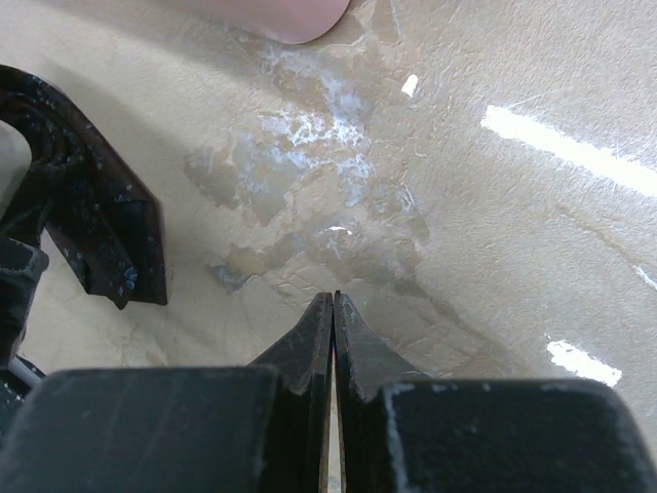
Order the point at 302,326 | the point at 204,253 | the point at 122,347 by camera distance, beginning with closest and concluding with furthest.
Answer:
the point at 302,326 → the point at 204,253 → the point at 122,347

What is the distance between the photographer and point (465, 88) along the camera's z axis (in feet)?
0.498

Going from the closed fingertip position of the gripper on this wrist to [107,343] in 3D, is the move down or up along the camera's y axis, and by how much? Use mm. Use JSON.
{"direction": "down", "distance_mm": 38}

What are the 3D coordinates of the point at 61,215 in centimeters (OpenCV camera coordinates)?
(-15.2, -2.1, 22.0)

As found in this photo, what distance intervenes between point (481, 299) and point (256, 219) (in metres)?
0.108

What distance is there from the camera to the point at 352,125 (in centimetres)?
17.0

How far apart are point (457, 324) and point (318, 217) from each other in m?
0.075

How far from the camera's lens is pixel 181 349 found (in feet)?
0.740

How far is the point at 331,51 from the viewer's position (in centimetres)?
16.8

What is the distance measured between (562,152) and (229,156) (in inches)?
5.59

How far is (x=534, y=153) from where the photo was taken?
14.7cm

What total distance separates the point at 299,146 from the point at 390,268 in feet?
0.221

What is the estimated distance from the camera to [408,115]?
0.161m

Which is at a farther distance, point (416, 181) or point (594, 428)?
point (416, 181)

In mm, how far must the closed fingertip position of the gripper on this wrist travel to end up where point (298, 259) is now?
46

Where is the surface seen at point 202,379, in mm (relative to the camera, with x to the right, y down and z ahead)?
(-11, 10, 33)

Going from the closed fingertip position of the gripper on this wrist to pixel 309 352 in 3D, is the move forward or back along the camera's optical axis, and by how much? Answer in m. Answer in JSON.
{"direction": "back", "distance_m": 0.060}

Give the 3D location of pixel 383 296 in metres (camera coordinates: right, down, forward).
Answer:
(0.020, 0.019, 0.177)

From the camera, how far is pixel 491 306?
0.161 metres

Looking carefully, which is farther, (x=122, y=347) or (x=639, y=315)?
(x=122, y=347)

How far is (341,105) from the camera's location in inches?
6.70

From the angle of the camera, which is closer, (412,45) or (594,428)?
(594,428)

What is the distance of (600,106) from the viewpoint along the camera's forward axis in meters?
0.137

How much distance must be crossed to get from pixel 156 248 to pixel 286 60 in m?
0.116

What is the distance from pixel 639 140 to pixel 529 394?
14.3 centimetres

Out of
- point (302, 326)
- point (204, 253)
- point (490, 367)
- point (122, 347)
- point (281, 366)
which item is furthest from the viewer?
point (122, 347)

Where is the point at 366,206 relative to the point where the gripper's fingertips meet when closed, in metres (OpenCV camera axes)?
(0.014, -0.038, 0.024)
